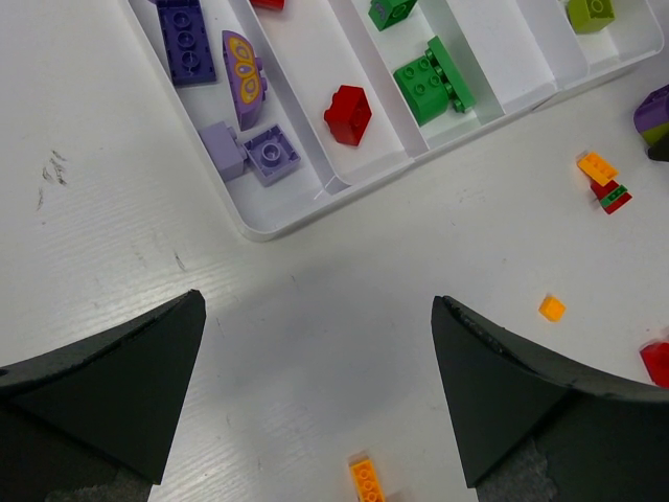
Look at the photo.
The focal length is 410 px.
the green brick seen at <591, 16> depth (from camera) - 15.5 inches
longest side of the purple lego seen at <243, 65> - 2.5 inches
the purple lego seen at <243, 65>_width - 0.9 inches
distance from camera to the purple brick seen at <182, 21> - 12.1 inches
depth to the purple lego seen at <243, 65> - 11.5 inches
